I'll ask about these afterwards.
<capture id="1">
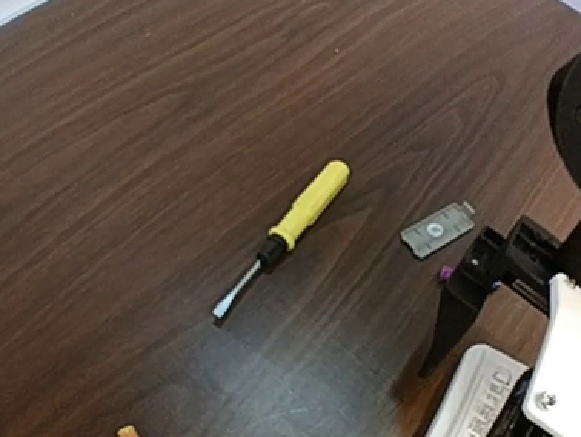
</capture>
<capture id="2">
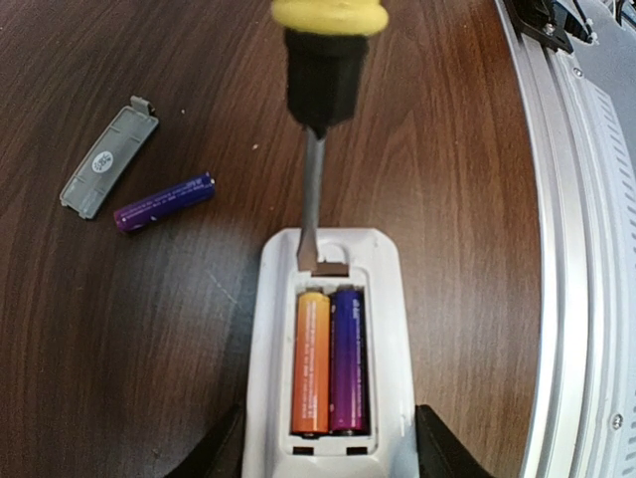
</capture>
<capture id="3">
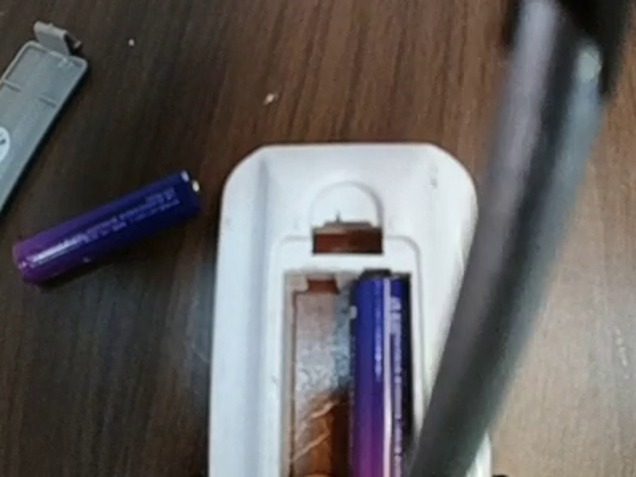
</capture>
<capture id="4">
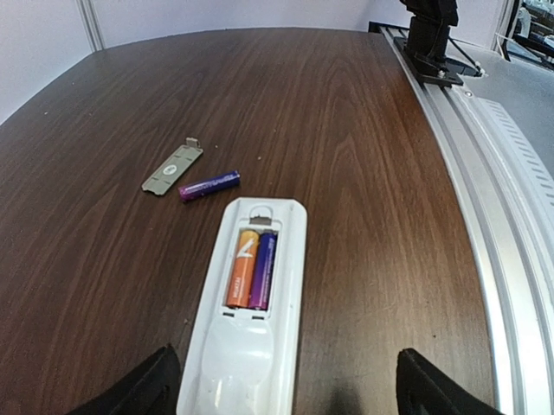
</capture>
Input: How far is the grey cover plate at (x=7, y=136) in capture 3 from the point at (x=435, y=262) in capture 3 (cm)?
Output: approx. 11 cm
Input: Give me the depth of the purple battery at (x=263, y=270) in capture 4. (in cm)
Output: approx. 14 cm
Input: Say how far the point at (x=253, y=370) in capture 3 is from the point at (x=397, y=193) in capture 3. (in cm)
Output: approx. 4 cm
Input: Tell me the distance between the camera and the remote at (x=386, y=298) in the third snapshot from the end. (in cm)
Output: approx. 10 cm
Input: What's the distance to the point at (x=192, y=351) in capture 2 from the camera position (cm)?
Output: approx. 12 cm
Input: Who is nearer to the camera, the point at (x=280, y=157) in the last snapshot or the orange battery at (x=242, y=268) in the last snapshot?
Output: the orange battery at (x=242, y=268) in the last snapshot
